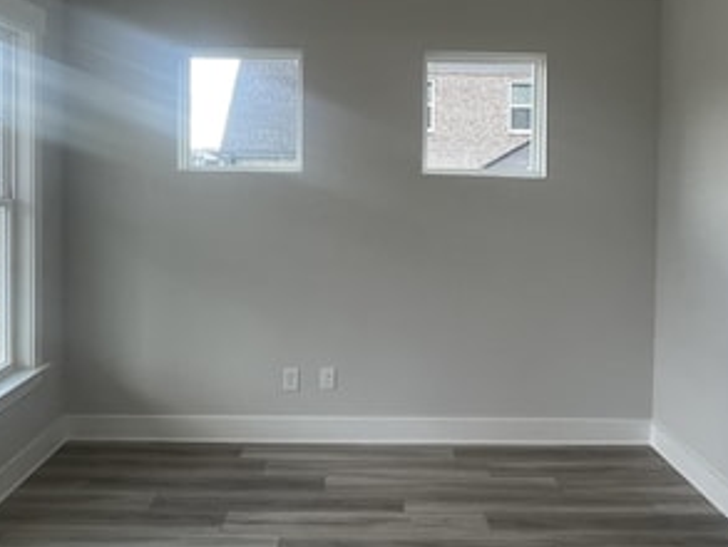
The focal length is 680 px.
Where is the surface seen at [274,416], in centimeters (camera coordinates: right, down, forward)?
(-48, 74, 384)

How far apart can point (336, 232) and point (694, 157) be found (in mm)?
1844

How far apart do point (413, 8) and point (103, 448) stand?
2.86m

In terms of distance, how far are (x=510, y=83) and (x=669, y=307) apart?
1448mm

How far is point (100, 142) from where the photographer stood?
3.59m

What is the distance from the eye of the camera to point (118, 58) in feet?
11.5

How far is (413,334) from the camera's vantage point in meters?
3.77

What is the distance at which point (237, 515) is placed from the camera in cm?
309

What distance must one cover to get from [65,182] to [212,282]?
0.94 m

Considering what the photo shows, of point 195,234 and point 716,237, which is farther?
point 195,234

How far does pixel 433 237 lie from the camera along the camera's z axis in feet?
12.1

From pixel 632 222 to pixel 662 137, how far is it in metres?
0.48

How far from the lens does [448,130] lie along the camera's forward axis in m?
3.63

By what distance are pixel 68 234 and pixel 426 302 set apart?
77.2 inches

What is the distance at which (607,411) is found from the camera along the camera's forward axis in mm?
3865

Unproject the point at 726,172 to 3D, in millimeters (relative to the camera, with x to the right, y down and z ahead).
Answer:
(1623, -467, 2993)

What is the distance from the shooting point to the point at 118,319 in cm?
375

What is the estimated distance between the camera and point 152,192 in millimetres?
3643

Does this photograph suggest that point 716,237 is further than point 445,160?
No

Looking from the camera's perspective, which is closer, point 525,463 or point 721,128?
point 721,128

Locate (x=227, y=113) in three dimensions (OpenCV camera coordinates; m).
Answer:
(-0.75, -0.90, 3.64)
